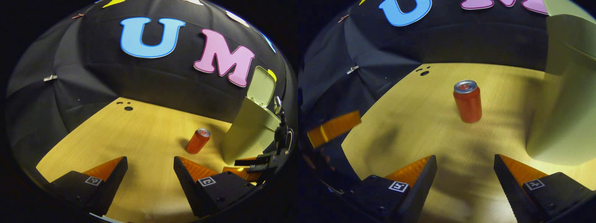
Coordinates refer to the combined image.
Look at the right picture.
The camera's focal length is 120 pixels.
The red pop can near <468, 101> or the surface at <413, 150>, farther from camera? Answer in a sentence.
=> The surface at <413, 150>, it's more distant.
Could you check which is nearer to the camera, the surface at <440, 167> or the wooden desktop near <405, 120>? Tell me briefly.
=> Going with the surface at <440, 167>.
Next: the surface at <495, 91> or the surface at <459, 48>, which is closer to the camera? Tell me briefly.
=> Should be the surface at <495, 91>.
Taking depth into account, what's the distance between the surface at <413, 150> and the wooden desktop near <405, 120>? Roughly is fine. Tell me briefly.
=> Around 14cm.
Less than 60cm from the camera: is that where the surface at <426, 91> is? (Y/N)
=> Y
For the log: distance between the red pop can near <468, 101> and the surface at <440, 167>? Roughly is fine. Tell me briefly.
=> Best guess: 19cm.
Compare the depth of the surface at <429, 159> and the surface at <466, 134>; which is closer to the camera? Tell me briefly.
=> The surface at <429, 159>.
